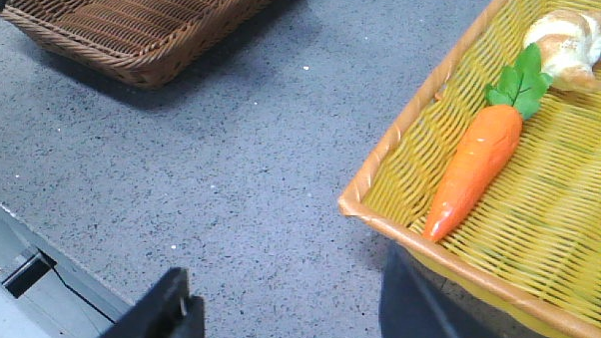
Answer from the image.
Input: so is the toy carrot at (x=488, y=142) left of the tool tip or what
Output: No.
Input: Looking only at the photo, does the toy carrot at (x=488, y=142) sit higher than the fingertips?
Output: Yes.
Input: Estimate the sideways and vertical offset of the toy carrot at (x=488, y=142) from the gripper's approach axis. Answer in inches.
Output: 6.0 in to the right / 1.7 in down.
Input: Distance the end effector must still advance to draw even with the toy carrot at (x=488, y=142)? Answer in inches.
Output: Approx. 10.1 in.
